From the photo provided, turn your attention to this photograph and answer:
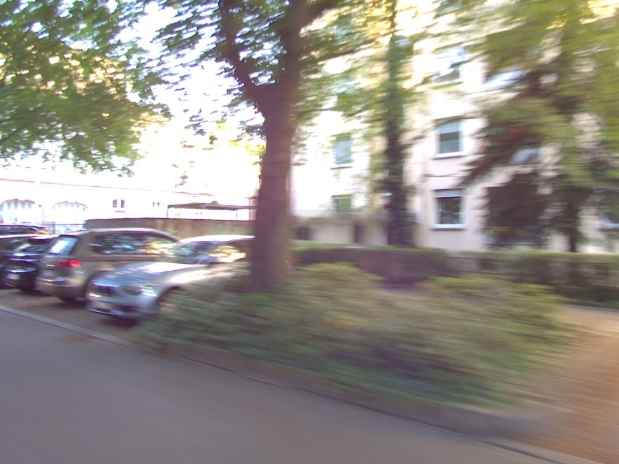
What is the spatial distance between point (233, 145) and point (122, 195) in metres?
26.1

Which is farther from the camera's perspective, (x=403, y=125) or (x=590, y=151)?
(x=403, y=125)

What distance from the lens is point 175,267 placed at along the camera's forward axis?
343 inches

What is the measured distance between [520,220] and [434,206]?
789 cm

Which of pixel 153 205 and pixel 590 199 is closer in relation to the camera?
pixel 590 199

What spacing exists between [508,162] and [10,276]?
40.5 feet

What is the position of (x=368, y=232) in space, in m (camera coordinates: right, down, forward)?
(2.58, 0.01, 22.44)

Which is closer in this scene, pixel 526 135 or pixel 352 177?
pixel 526 135

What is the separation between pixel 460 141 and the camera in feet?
65.5

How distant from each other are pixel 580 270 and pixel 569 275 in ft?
0.73

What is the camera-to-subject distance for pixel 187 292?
844 cm

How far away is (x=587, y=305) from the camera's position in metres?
9.50

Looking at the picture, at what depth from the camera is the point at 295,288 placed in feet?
21.4

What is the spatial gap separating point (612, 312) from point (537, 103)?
5.68 metres

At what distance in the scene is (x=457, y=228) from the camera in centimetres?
1992

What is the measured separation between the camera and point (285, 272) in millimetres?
6427

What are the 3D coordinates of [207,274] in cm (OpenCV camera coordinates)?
(-178, 72, 883)

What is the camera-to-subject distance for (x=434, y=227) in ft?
67.5

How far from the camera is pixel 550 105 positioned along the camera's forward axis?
12.4 metres

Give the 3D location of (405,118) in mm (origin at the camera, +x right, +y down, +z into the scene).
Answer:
(2641, -3070, 14065)

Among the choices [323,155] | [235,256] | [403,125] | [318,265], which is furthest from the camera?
[323,155]

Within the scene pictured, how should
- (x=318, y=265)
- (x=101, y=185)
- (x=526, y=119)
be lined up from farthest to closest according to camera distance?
(x=101, y=185) > (x=526, y=119) > (x=318, y=265)

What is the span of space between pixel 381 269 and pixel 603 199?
200 inches
